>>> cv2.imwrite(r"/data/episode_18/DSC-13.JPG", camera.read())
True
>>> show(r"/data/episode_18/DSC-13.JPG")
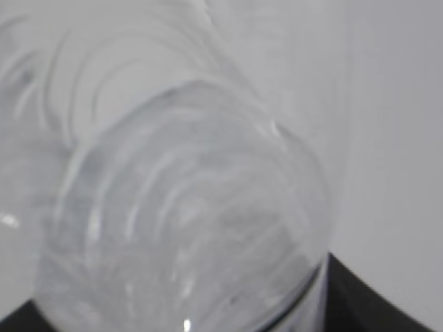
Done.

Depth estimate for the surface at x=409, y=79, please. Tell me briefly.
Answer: Looks like 0.331 metres.
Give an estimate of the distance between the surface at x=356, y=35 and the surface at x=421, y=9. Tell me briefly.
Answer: The distance is about 0.049 metres.
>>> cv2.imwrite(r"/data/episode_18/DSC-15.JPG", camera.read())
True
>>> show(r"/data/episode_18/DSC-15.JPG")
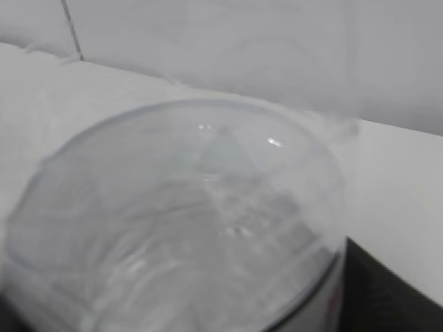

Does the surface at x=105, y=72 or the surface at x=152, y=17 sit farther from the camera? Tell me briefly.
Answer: It's the surface at x=105, y=72.
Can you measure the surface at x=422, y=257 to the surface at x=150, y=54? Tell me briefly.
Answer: approx 0.291 metres
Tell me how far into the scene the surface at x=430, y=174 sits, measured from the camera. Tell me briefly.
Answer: The depth is 0.257 metres.
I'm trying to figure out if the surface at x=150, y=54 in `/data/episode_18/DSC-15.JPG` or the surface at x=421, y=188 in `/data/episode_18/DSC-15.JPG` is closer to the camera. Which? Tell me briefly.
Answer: The surface at x=421, y=188 in `/data/episode_18/DSC-15.JPG` is nearer the lens.
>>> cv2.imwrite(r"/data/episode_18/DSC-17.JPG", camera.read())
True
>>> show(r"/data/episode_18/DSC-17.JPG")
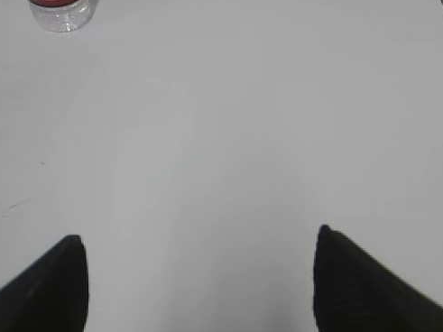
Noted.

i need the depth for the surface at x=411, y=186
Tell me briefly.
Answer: That's 0.405 metres.
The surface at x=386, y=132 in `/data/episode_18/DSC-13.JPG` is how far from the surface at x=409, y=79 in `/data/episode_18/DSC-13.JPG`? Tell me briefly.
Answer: They're about 0.041 metres apart.
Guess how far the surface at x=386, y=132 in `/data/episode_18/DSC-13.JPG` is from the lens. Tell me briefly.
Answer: That's 0.337 metres.
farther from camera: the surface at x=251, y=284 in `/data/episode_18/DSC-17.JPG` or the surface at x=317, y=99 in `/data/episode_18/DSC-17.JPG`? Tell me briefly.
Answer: The surface at x=317, y=99 in `/data/episode_18/DSC-17.JPG` is more distant.
